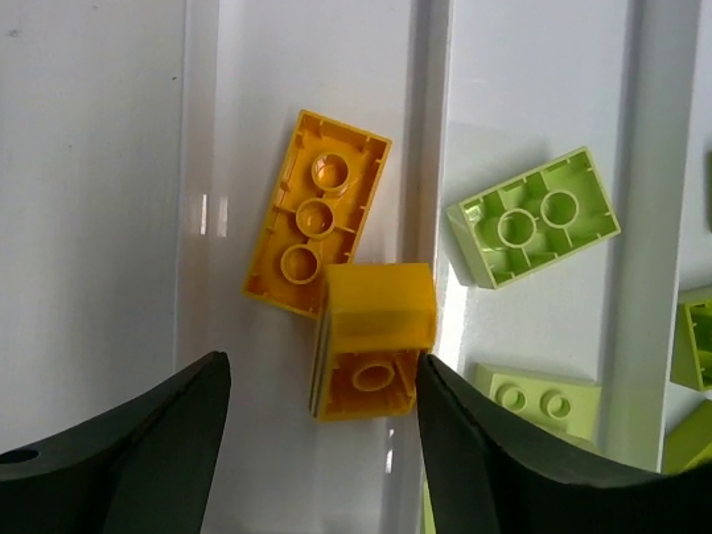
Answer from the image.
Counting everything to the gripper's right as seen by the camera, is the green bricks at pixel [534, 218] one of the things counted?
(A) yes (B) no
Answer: A
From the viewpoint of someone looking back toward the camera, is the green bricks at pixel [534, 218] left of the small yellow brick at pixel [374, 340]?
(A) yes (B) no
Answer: A
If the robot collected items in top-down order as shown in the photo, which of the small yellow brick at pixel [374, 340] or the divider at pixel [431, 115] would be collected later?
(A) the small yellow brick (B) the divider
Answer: A
